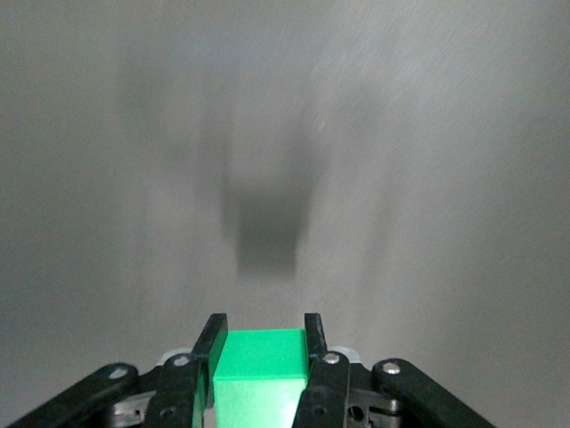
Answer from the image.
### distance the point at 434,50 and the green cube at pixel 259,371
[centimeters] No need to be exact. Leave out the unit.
17

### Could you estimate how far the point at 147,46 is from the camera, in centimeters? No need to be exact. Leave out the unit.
18

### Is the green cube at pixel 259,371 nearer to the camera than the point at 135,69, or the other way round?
green cube at pixel 259,371

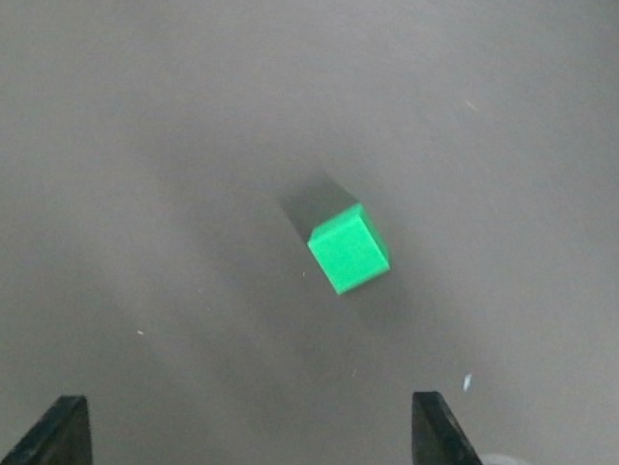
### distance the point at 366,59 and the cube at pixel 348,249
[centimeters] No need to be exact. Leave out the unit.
11

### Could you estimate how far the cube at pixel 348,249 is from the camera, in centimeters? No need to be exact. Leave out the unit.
32

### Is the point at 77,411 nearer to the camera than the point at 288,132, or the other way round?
point at 77,411

